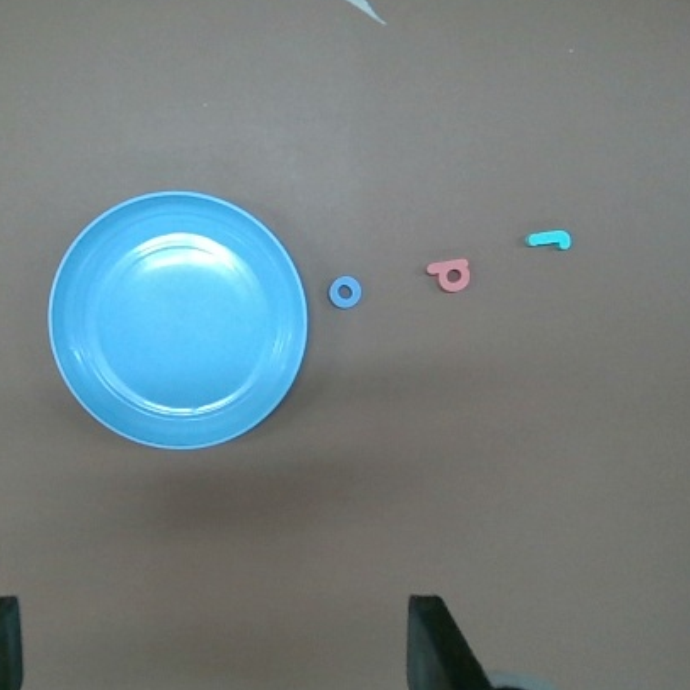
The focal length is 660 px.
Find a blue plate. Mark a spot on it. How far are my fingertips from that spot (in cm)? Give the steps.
Where the fingertips would meet: pixel (216, 610), depth ≈ 16.4 cm
Blue plate: pixel (178, 345), depth ≈ 52.3 cm
Forward = object depth - fingertip depth = 52.3 - 16.4 = 35.9 cm
Right of the fingertips ≈ -5.2 cm
Down from the fingertips ≈ -7.6 cm
Straight-line distance = √(forward² + right² + down²) = √(35.9² + (-5.2)² + (-7.6)²) = 37.1 cm
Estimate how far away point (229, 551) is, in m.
0.555
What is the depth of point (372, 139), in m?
0.506
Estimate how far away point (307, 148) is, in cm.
50.7
